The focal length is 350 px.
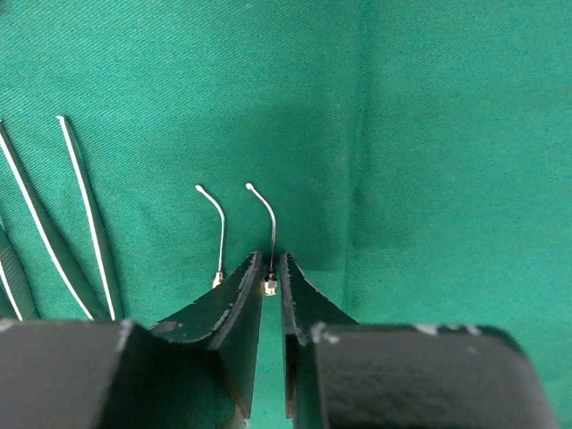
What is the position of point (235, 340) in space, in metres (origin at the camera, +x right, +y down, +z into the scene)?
(-0.011, 0.028, 0.081)

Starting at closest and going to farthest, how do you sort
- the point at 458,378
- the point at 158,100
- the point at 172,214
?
the point at 458,378 < the point at 158,100 < the point at 172,214

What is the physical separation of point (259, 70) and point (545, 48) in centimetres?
9.2

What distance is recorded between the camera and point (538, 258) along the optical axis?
0.158 metres

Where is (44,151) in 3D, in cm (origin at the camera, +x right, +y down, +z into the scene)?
(-8.2, -2.3, 11.9)

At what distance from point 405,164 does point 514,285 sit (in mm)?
91

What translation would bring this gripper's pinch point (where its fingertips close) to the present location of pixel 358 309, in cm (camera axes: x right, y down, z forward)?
(4.1, 2.6, 1.8)

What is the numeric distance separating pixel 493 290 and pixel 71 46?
0.641 feet

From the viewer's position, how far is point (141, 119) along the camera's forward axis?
0.380 feet

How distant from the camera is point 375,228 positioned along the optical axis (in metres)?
0.144

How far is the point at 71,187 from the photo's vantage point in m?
0.126

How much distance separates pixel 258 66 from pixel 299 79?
1.4cm

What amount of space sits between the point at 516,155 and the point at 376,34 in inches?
2.81

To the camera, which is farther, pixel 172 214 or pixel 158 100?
pixel 172 214

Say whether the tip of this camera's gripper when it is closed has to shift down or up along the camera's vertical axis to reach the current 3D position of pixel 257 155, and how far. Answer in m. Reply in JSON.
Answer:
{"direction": "up", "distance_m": 0.039}

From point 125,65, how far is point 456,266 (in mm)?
152

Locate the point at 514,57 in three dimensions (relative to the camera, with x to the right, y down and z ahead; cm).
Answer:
(7.5, -5.2, 11.3)

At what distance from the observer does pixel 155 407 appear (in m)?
0.042

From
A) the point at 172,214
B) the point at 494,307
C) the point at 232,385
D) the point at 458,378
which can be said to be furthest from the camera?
the point at 494,307

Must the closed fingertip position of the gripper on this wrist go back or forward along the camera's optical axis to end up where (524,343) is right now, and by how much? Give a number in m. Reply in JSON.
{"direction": "forward", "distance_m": 0.039}

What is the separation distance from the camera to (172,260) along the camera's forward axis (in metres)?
0.146

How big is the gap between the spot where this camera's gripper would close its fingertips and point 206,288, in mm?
33

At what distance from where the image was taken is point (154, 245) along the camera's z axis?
14.1 centimetres

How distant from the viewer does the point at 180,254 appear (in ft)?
0.474

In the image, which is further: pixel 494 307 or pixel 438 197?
pixel 494 307

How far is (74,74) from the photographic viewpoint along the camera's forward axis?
0.352 feet

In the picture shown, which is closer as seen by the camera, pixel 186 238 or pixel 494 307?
pixel 186 238
